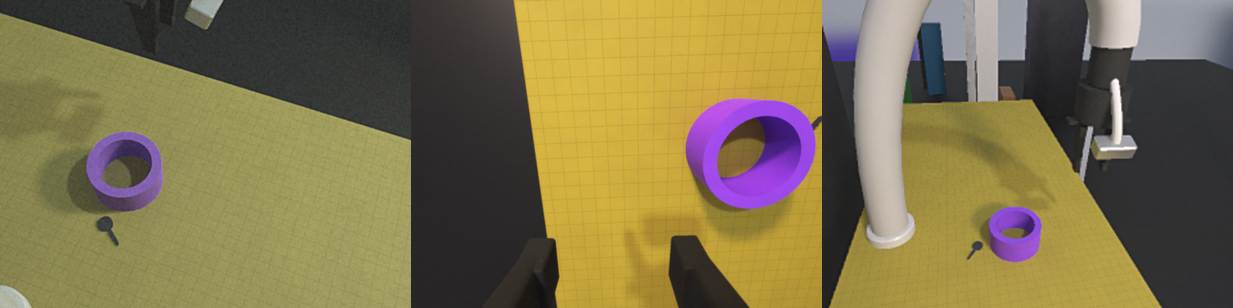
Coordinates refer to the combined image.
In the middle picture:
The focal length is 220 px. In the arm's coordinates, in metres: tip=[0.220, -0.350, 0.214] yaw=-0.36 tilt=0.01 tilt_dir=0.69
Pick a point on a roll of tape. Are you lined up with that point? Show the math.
Roll of tape: pixel (775, 158)
Spot straight below the gripper: (611, 147)
Gap right in the image ≈ 0.169 m
Gap up in the image ≈ -0.009 m
Image right, in the arm's axes = (cos(yaw), sin(yaw)) = (cos(-0.36), sin(-0.36)) = (0.936, -0.352)
Image up, in the arm's axes = (-sin(yaw), cos(yaw)) = (0.352, 0.936)
Move = gap right × image right + gap up × image up = 0.169 × (0.936, -0.352) + (-0.009) × (0.352, 0.936) = (0.155, -0.068) m
Target = tip + move = (0.220, -0.350) + (0.155, -0.068) = (0.375, -0.418) m
Length of the move = √(0.155² + (-0.068)²) = 0.169 m
Lined up (within 0.02 m)? 0.169 ≥ 0.02, so no
